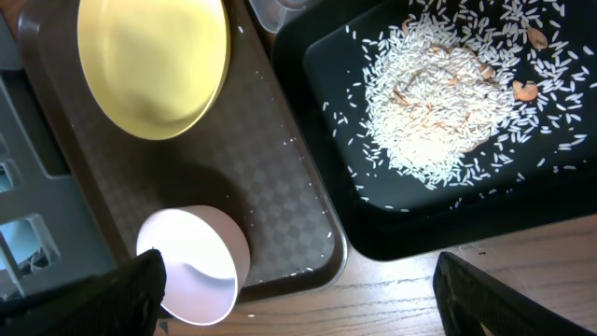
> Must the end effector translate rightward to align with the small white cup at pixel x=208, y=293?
no
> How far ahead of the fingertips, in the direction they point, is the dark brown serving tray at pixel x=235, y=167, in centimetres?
20.0 centimetres
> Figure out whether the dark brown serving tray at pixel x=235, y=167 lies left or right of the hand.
left
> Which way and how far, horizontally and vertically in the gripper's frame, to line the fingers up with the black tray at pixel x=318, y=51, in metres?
right by 0.017 metres and up by 0.054 metres
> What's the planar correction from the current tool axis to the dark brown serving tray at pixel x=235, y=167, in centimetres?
left by 6.1 centimetres and down by 5.4 centimetres
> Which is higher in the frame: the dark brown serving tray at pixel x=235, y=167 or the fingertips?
the dark brown serving tray at pixel x=235, y=167
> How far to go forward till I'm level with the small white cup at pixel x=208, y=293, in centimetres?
16.3 centimetres
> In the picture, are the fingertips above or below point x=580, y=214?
below
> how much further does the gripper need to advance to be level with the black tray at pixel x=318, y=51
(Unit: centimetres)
19.3 centimetres
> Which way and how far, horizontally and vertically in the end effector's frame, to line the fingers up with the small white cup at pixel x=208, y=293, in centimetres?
left by 9.4 centimetres and down by 18.5 centimetres
